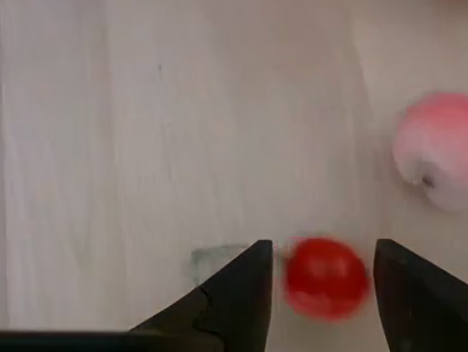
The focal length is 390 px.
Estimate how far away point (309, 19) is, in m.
0.14
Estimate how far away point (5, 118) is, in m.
0.16
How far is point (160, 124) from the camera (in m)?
0.14
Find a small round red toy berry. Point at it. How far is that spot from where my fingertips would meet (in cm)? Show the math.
Where the fingertips would meet: at (327, 258), depth ≈ 11.0 cm
Small round red toy berry: at (326, 279), depth ≈ 10.5 cm
Ahead = object depth - fingertip depth = 10.5 - 11.0 = -0.5 cm
Right of the fingertips ≈ -0.1 cm
Down from the fingertips ≈ 0.5 cm
Straight-line distance = √(ahead² + right² + down²) = √((-0.5)² + (-0.1)² + 0.5²) = 0.7 cm
